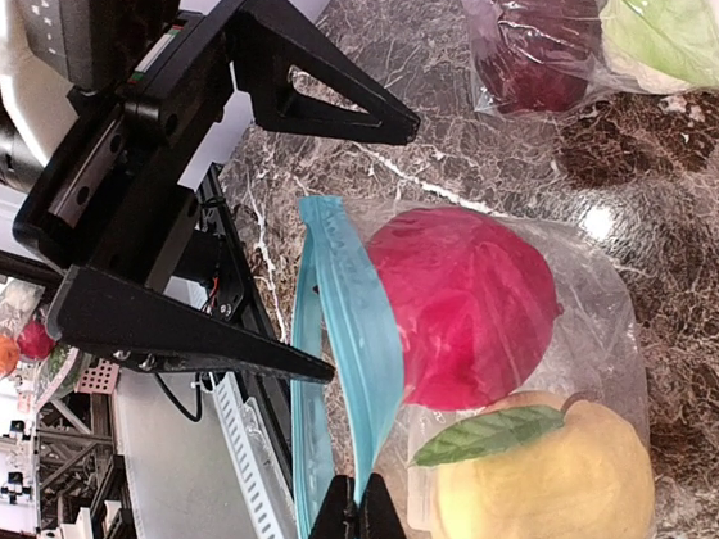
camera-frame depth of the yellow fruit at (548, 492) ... 10 centimetres.
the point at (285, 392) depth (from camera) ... 37 centimetres.
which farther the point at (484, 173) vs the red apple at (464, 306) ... The point at (484, 173).
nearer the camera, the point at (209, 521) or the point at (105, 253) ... The point at (105, 253).
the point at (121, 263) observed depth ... 14 centimetres.
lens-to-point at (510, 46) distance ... 18 centimetres.
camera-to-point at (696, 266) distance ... 17 centimetres.
